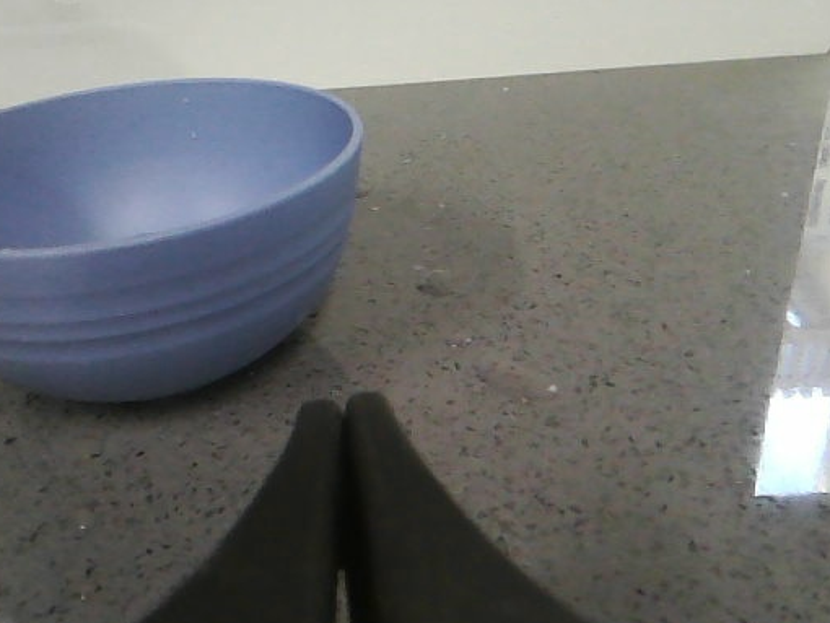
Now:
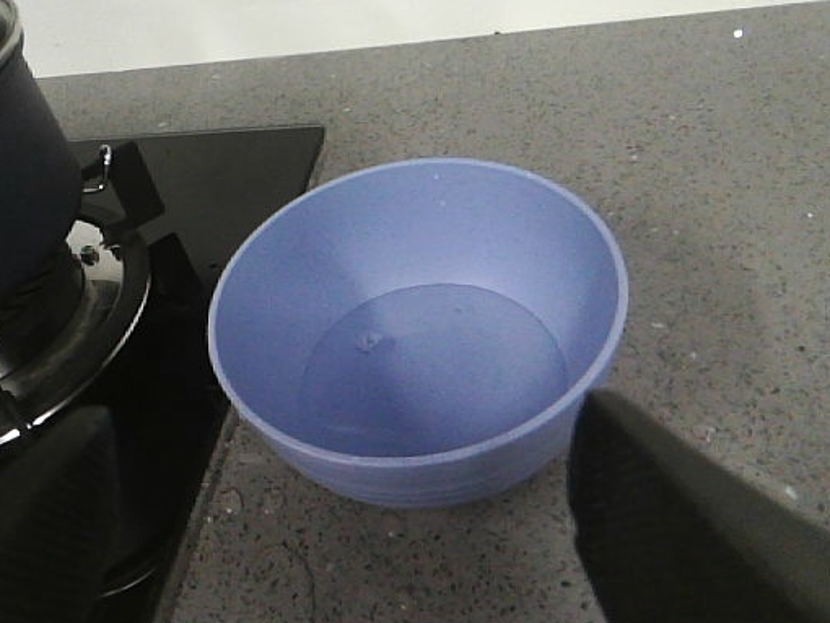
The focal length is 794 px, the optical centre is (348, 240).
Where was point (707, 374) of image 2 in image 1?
[464, 299]
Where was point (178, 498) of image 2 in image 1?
out of view
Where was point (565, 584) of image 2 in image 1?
hidden
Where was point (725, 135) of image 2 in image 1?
[491, 146]
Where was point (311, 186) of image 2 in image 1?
hidden
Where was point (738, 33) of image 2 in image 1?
[505, 89]
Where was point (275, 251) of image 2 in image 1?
out of view
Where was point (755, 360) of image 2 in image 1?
[513, 285]
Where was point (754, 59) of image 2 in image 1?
[519, 102]
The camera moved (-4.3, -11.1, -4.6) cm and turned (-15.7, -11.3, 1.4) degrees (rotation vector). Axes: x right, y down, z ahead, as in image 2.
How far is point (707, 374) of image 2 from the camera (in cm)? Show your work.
In image 1: (464, 299)
Lens distortion: small
Corrected for the turn = (464, 299) rotated by (15.7, 11.3, -1.4) degrees = (634, 71)
Disparity in y = 71 − 374 = -303 px
Pixels from centre = 71 − 240 = -169 px
Depth = (focal length × move down − pixels from centre × move ahead) ÷ disparity = (794 × (-11.1) − (-169) × (-4.6)) ÷ (-303) = (-8813.4 − 777.4) ÷ (-303) = -9590.8 ÷ (-303) = 31.7 cm
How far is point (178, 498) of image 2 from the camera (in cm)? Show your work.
In image 1: out of view, so can't triangulate
Estimated depth ≈ 31.8 cm
